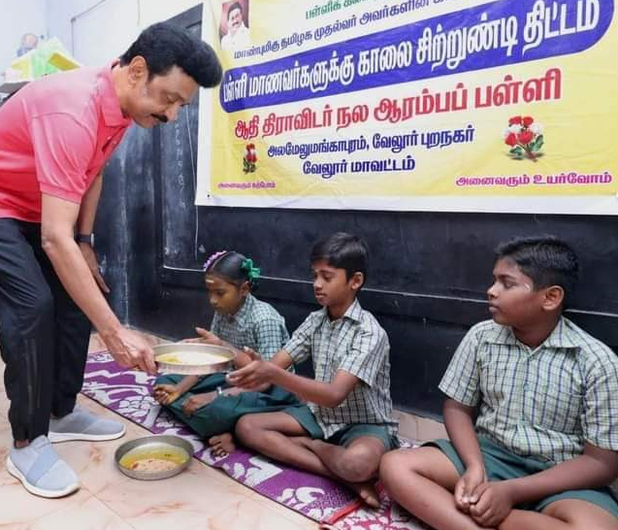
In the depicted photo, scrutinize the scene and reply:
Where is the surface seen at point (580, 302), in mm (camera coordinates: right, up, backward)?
(805, -111, -1608)

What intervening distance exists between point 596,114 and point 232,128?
1.55 metres

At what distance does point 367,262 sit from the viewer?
80.5 inches

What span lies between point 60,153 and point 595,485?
1567 millimetres

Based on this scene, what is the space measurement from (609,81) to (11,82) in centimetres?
348

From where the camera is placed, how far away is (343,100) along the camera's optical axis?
2.07 m

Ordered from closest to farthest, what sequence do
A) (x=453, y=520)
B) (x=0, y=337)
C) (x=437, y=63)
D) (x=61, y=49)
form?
(x=453, y=520) < (x=0, y=337) < (x=437, y=63) < (x=61, y=49)

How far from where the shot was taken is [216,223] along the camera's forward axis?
2727 millimetres

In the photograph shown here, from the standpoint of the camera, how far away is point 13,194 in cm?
163

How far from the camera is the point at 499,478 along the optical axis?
1.40m

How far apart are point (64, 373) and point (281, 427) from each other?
0.82m

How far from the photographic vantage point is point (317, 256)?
1740 mm

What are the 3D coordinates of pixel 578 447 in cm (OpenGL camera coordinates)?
(68, -46, -137)

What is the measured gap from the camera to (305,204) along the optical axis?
224cm

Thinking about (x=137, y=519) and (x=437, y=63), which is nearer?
(x=137, y=519)

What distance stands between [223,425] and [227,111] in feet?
4.78

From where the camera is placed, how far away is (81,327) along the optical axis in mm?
1898

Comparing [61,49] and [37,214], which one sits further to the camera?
[61,49]

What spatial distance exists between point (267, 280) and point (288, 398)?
62 cm

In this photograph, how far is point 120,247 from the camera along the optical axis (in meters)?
3.46

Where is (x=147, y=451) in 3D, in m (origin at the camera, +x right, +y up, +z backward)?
(-0.55, -0.64, -1.82)

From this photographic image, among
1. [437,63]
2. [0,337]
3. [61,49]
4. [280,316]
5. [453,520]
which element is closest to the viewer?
[453,520]
